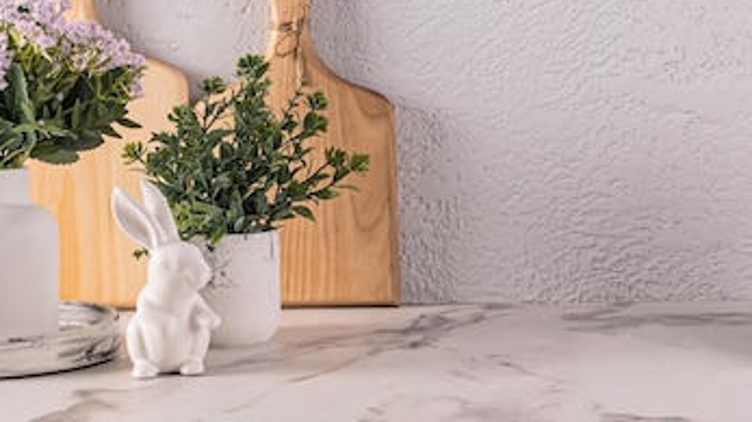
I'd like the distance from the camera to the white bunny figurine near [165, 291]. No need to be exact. 5 ft.
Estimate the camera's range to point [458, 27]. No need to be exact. 6 ft.
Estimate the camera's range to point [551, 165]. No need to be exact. 6 ft.
